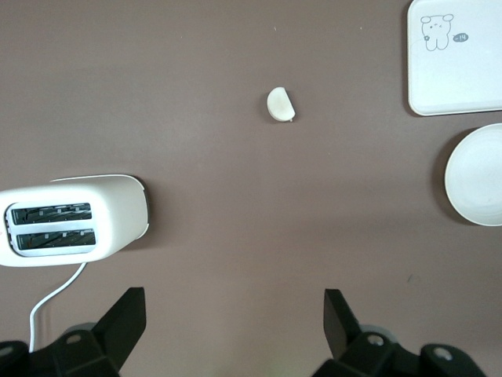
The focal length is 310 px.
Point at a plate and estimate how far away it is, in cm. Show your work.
Location: (473, 174)
Endpoints: (473, 132), (473, 221)
Size in pixels = 221 − 132 = 89 px
True size ≈ 17.8 cm
Depth = focal length × true size ÷ size in pixels = 310 × 17.8 ÷ 89 = 62.0 cm
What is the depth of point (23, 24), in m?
0.59
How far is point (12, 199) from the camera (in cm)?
47.8
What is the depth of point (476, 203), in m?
0.61
